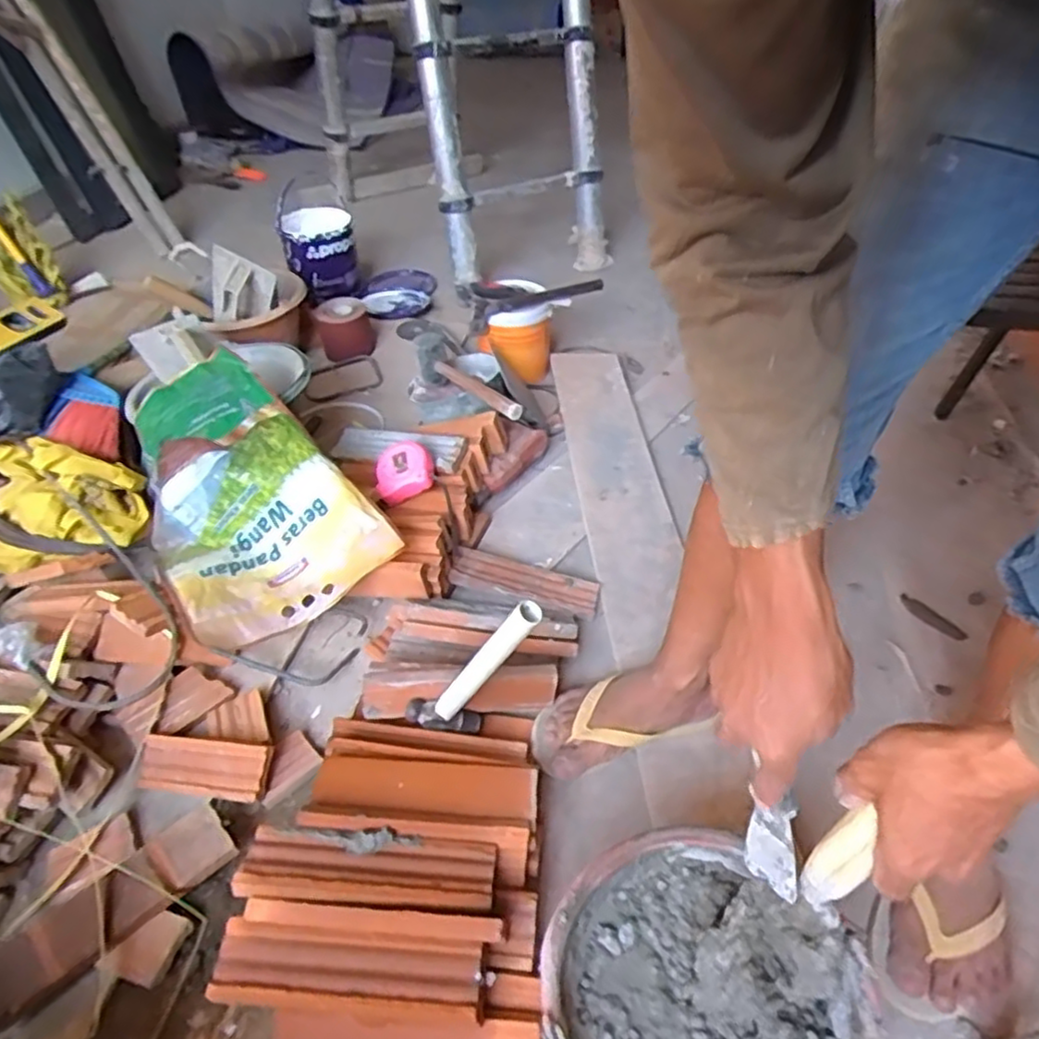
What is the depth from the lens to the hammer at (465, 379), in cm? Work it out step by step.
Opposite edges: (414, 403), (518, 403)
True size across the line of sight ~ 18.3 cm
Size in pixels = 518 - 414 = 104 px
Focal length ~ 680 px
Depth = focal length * true size / size in pixels = 680 * 18.3 / 104 = 119.7 cm
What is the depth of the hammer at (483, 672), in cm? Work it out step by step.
Opposite edges: (417, 724), (541, 609)
True size across the line of sight ~ 18.0 cm
Size in pixels = sqrt((541 - 417)**2 + (724 - 609)**2) = 169 px
Depth = focal length * true size / size in pixels = 680 * 18.0 / 169 = 72.4 cm
